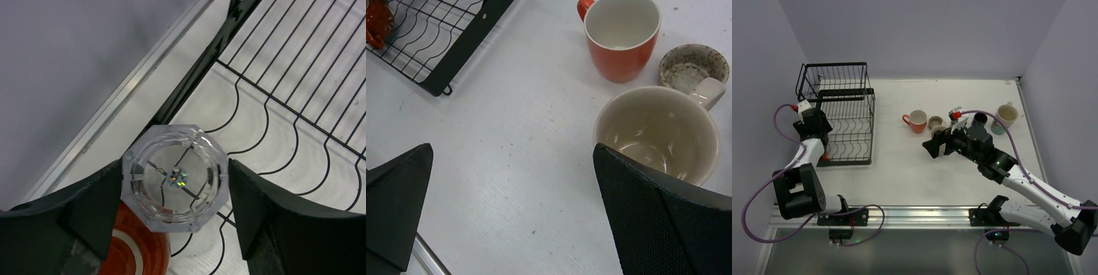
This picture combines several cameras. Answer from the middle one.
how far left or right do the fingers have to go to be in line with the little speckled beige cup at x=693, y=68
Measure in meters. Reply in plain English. To be in line with the little speckled beige cup at x=693, y=68, the fingertips should slide 0.23 m right.
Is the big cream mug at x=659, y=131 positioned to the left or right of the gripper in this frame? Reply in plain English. In the photo, the big cream mug at x=659, y=131 is found to the right of the gripper.
